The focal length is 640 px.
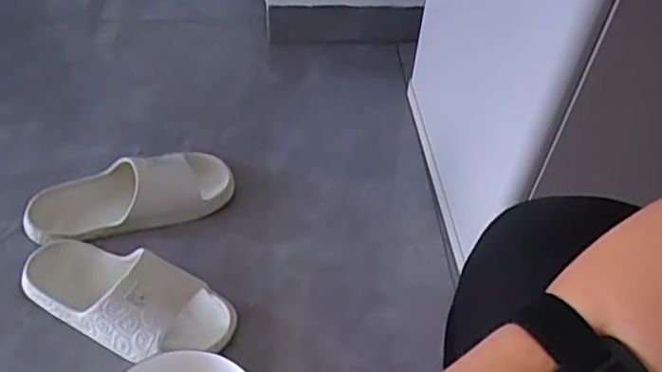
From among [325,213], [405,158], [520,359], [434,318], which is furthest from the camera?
[405,158]

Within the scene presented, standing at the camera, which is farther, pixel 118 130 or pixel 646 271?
pixel 118 130

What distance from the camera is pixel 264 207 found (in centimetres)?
91.2

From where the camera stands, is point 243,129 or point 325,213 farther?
point 243,129

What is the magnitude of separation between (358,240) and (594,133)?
384 mm

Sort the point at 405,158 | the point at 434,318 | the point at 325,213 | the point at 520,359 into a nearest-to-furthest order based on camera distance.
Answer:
the point at 520,359 → the point at 434,318 → the point at 325,213 → the point at 405,158

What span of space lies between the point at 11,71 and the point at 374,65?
61.9 centimetres

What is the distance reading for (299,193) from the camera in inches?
36.76

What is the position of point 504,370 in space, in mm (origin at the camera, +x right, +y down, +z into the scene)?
(67, 72, 247)

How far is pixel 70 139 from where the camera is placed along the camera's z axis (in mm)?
955

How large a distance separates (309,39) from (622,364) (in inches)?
38.75

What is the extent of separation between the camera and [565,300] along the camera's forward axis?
262mm

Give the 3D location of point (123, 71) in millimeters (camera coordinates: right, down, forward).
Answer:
(-357, -197, 1096)

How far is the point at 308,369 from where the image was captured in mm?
743

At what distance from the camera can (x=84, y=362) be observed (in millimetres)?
740

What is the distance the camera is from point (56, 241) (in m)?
0.82

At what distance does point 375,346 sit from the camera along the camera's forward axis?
2.500ft

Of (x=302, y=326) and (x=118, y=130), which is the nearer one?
(x=302, y=326)

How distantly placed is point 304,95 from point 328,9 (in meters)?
0.17

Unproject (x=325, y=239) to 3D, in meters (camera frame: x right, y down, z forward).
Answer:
(-0.007, 0.075, 0.887)

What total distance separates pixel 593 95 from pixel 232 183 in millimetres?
516

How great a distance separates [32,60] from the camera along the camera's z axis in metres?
1.06

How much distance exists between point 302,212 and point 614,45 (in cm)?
51.7
